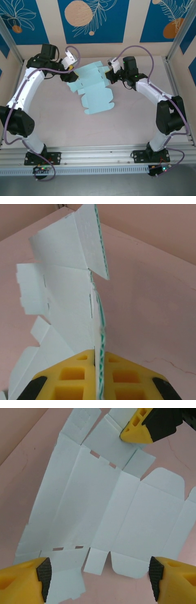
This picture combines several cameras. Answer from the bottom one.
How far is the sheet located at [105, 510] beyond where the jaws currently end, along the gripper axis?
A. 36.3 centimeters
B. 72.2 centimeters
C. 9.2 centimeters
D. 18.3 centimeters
D. 18.3 centimeters
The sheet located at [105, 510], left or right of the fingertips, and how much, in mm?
11 millimeters right.
